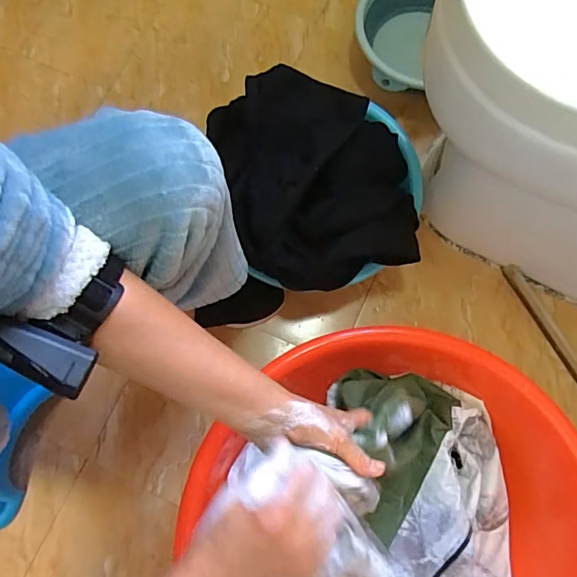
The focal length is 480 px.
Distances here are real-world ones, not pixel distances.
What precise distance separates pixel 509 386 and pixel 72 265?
55.3 cm

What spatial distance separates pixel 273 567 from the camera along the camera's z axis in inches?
13.11

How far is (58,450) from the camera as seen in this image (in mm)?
775

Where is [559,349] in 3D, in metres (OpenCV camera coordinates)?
(0.447, 0.100, 0.798)

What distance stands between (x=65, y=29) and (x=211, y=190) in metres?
0.88

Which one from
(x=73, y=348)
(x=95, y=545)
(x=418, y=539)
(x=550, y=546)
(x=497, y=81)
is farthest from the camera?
(x=95, y=545)

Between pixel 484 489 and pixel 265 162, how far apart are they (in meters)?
0.55

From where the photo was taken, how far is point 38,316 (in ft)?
1.12

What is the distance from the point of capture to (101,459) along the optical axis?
770 mm

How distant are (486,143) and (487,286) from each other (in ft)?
1.17

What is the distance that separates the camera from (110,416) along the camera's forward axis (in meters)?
0.79

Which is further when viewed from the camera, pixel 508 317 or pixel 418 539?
pixel 508 317

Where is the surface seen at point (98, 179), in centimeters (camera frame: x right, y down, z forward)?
(-13.9, -8.0, 35.4)

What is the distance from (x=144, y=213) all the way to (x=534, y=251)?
651 millimetres

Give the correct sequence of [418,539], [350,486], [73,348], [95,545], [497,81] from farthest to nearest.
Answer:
1. [95,545]
2. [418,539]
3. [497,81]
4. [350,486]
5. [73,348]

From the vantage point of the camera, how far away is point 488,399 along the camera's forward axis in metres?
0.69

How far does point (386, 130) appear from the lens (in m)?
0.74

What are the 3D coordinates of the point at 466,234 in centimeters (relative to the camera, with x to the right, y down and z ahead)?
(30.2, -9.2, 82.3)

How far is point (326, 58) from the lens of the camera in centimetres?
95.8

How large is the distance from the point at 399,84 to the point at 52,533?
92.4 centimetres

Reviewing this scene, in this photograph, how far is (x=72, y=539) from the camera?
0.75 m

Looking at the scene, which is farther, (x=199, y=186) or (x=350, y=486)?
(x=350, y=486)

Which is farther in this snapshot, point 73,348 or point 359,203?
point 359,203
